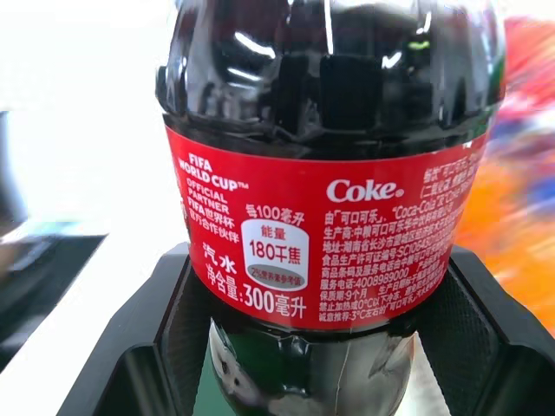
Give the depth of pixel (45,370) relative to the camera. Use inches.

It's 10.1 in away.

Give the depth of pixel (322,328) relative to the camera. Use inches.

It's 2.4 in away.

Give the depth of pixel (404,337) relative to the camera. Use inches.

It's 2.8 in away.

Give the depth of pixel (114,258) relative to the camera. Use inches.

It's 14.9 in away.

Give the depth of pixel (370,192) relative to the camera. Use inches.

It's 2.0 in away.

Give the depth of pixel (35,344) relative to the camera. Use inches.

It's 10.9 in away.

